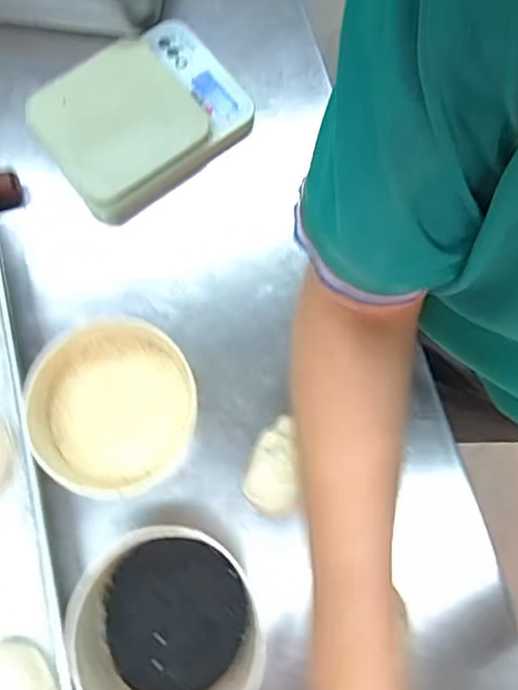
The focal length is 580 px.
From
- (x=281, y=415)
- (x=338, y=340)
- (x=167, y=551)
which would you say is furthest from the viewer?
(x=281, y=415)

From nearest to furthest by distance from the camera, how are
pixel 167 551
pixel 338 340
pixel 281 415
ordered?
pixel 338 340 < pixel 167 551 < pixel 281 415

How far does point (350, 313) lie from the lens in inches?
12.71

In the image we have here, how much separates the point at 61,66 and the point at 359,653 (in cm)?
58.1

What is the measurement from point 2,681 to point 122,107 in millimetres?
493

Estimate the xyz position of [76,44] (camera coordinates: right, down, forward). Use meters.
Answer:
(-0.198, -0.326, 0.578)

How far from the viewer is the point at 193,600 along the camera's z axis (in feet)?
1.53

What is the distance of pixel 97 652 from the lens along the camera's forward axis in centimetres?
46.0

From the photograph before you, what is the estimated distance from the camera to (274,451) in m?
0.48

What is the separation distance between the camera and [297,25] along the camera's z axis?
601 mm

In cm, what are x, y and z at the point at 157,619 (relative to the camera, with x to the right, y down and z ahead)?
(-8.0, 20.6, 46.9)

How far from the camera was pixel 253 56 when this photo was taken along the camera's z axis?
59.4cm

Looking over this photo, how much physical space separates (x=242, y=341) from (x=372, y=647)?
0.883 ft

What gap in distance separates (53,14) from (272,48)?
23.7cm

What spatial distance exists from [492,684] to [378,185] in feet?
1.35

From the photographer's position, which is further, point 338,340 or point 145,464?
point 145,464

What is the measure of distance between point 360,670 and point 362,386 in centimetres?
14.0

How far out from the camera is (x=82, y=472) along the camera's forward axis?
47.3 centimetres

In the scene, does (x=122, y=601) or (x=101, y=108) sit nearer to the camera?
(x=122, y=601)

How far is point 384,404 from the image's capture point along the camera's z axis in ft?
1.09

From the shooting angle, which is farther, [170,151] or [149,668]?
[170,151]

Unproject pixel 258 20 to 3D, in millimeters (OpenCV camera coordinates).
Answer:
(-1, -360, 603)

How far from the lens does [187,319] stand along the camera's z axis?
52.6 centimetres
